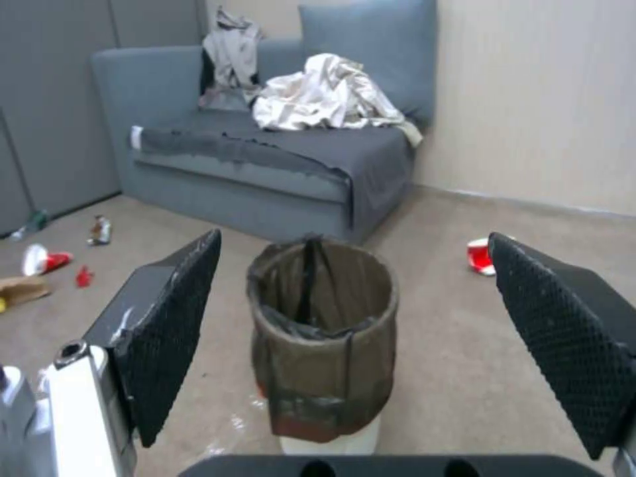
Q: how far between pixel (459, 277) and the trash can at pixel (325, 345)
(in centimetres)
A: Close to 72 cm.
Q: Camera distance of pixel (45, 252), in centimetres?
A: Estimated at 119 cm.
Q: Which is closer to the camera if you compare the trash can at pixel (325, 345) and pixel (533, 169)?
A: It looks like the trash can at pixel (325, 345) is nearer.
